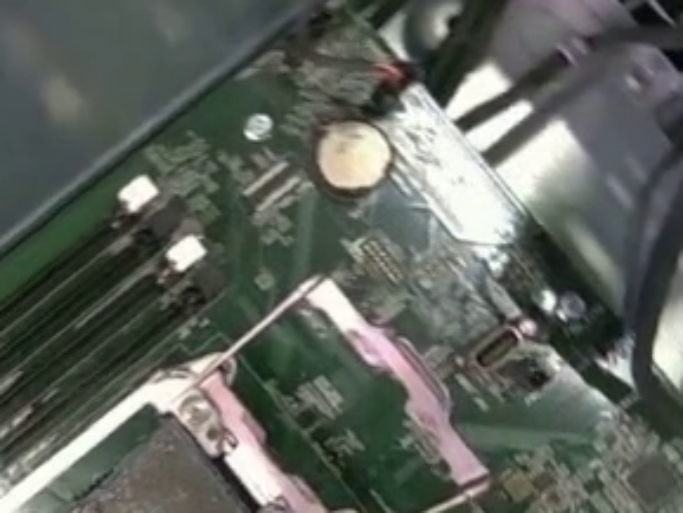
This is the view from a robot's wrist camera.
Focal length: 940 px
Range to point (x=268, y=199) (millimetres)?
about 268mm

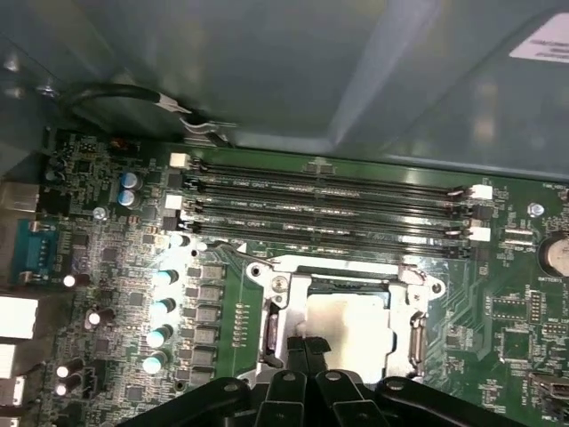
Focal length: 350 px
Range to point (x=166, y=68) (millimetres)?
about 120mm

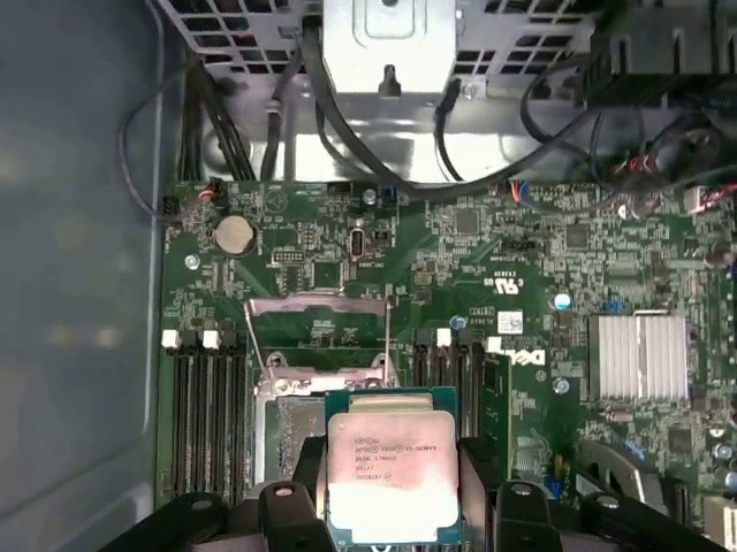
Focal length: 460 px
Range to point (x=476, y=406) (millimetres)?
about 232mm

